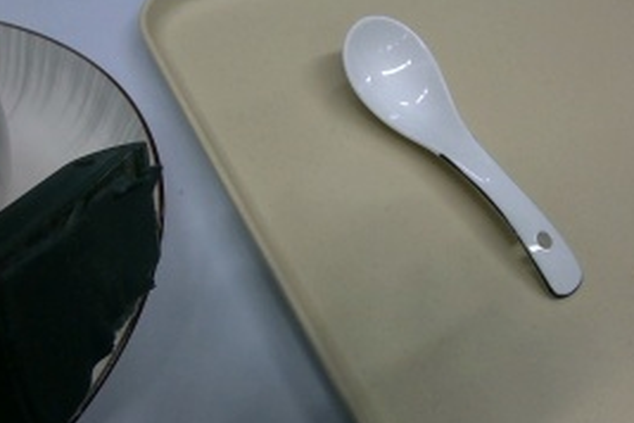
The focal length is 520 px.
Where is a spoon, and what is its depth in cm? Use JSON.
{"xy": [392, 70], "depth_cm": 22.6}
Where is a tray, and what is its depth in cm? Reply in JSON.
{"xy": [623, 48], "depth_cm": 28.8}
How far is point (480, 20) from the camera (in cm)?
28.1
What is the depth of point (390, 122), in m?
0.215
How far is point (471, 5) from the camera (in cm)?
28.7
